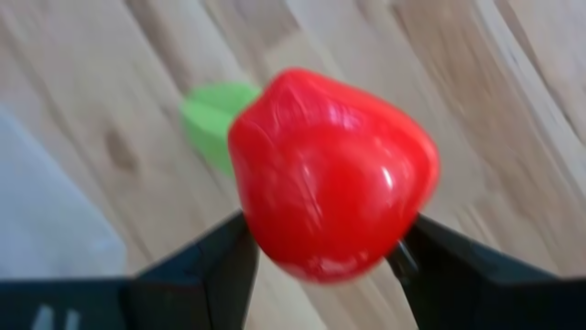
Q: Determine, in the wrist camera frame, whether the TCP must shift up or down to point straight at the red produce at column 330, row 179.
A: up
